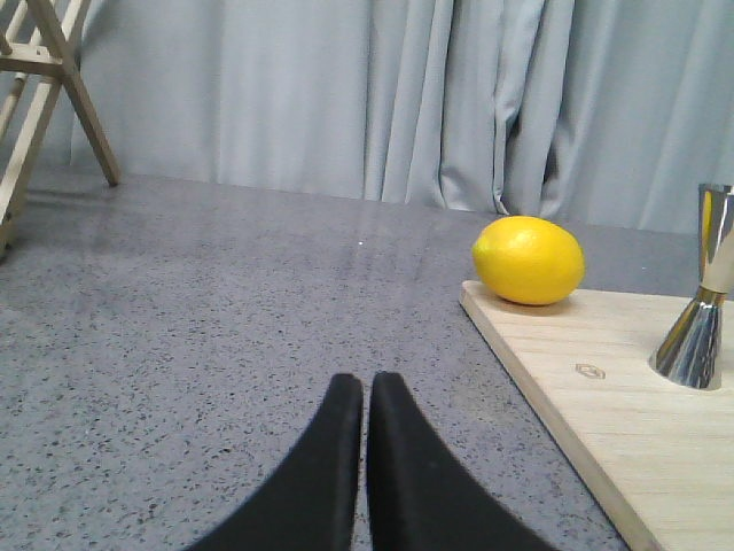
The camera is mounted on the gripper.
From the tips of the fingers, how far forward along the approach axis is the jigger seen at (702, 308)?
Options: 36.0 centimetres | 20.4 centimetres
20.4 centimetres
distance left right from fingers to the jigger seen at (702, 308)?
Options: 20.0 centimetres to the right | 20.0 centimetres to the left
20.0 centimetres to the right
